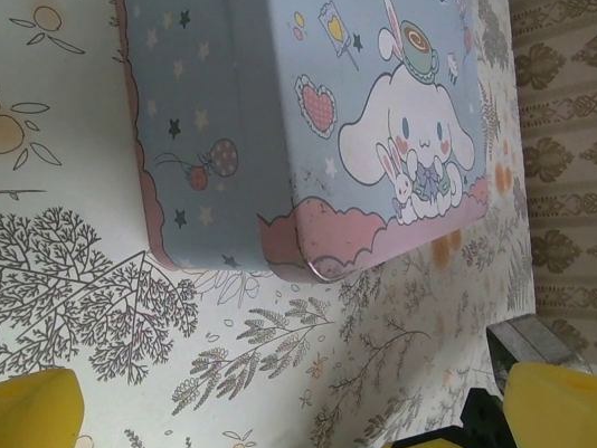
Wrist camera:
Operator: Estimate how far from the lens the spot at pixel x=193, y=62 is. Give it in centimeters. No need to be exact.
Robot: I'd say 13 cm.
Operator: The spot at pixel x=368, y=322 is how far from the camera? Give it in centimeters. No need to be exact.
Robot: 28 cm, roughly.
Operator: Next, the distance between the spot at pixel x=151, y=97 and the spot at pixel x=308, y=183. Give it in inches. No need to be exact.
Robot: About 3 in.
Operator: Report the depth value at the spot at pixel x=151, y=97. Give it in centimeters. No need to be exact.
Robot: The camera is 15 cm from the spot at pixel x=151, y=97.
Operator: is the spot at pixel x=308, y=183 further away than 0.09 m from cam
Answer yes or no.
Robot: yes
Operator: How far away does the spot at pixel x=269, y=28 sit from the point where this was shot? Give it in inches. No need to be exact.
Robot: That's 4 in.
